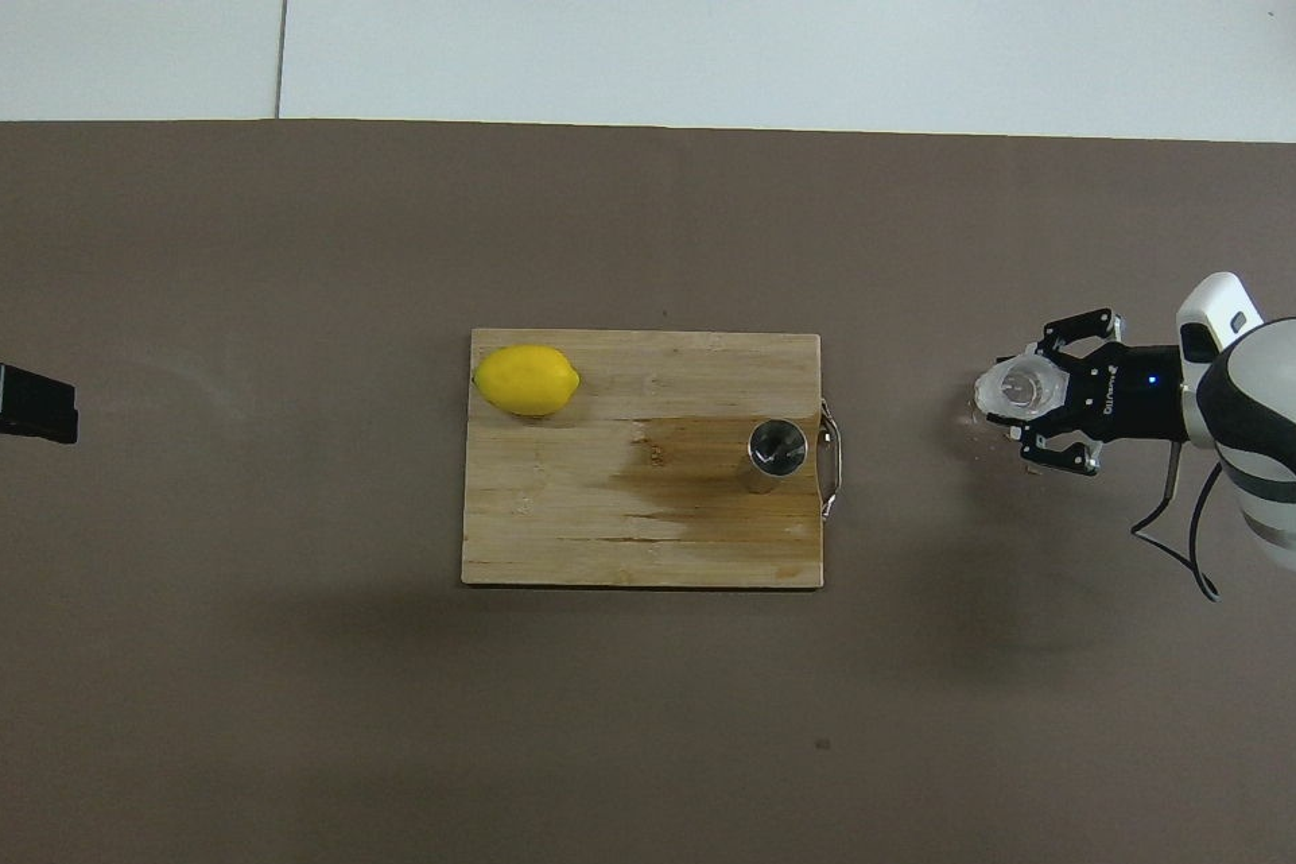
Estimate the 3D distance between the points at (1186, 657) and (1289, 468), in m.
0.41
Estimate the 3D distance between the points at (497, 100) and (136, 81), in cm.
36.7
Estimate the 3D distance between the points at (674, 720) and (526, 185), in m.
0.54
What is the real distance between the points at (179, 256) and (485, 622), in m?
0.47
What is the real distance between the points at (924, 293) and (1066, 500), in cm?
24.4
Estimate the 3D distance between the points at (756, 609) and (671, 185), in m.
0.43
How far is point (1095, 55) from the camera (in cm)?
95.6
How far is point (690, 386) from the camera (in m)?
0.88
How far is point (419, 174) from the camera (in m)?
0.93
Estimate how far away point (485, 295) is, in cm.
90.4
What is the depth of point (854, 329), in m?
0.90
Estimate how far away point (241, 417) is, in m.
0.89
